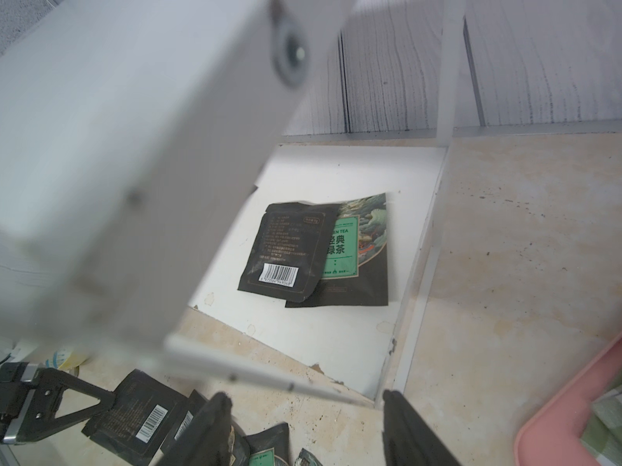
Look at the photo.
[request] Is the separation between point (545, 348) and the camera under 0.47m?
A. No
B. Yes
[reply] B.
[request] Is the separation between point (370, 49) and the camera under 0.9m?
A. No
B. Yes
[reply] B.
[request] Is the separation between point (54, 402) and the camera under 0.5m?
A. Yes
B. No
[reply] A.
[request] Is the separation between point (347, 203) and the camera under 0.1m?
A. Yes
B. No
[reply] B.
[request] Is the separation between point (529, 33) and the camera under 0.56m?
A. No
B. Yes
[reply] B.
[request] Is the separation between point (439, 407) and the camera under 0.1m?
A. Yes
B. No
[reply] B.
